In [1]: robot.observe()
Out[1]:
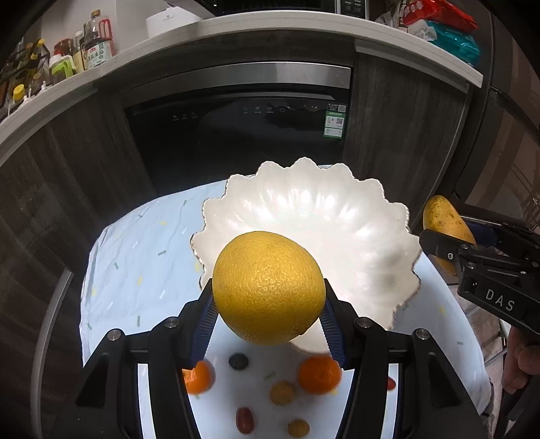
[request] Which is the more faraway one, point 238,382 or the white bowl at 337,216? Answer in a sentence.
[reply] The white bowl at 337,216 is further.
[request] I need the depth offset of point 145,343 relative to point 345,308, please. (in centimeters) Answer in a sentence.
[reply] That's about -2.3 cm.
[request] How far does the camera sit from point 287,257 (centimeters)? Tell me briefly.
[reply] Around 8.6 cm.
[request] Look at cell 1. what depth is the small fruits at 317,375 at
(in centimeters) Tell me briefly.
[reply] Around 15.9 cm.
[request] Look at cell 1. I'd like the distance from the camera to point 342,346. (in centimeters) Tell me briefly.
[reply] Roughly 6.6 cm.
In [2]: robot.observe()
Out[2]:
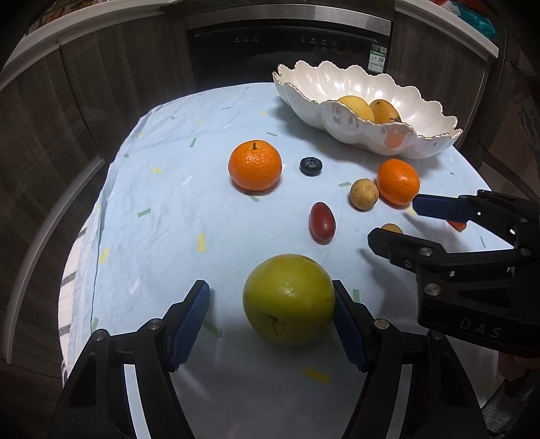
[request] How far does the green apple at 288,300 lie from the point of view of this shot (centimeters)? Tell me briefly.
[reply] About 8.4 cm.
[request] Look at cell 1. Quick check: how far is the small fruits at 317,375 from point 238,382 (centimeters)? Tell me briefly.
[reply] About 8.7 cm.
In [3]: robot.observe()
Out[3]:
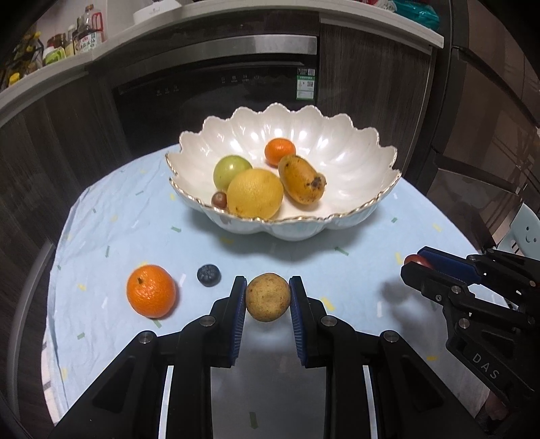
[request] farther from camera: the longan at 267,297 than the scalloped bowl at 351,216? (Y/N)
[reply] N
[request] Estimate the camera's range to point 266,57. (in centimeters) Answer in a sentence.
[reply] Its depth is about 36.2 cm.
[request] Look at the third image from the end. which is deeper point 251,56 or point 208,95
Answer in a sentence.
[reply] It's point 208,95.
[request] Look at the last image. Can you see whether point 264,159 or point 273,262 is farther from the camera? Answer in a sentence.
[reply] I'd go with point 264,159.
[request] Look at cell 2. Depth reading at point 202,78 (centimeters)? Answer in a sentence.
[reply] I'd estimate 52.8 cm.
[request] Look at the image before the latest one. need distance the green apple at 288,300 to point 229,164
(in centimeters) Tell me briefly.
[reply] Somewhere around 12.9 cm.
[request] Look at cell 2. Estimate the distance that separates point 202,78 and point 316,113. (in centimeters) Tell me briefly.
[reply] Just about 57.5 cm.
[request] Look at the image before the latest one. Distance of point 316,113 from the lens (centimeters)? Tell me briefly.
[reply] 18.6 cm.
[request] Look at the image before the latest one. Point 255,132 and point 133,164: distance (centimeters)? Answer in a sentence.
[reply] It comes to 16.0 cm.
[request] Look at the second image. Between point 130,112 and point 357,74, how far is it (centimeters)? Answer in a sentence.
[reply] That's roughly 55.2 cm.
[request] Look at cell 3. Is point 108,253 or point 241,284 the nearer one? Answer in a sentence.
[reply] Point 241,284 is closest.
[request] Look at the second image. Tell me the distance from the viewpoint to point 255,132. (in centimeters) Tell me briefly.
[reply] Somewhere near 24.1 cm.
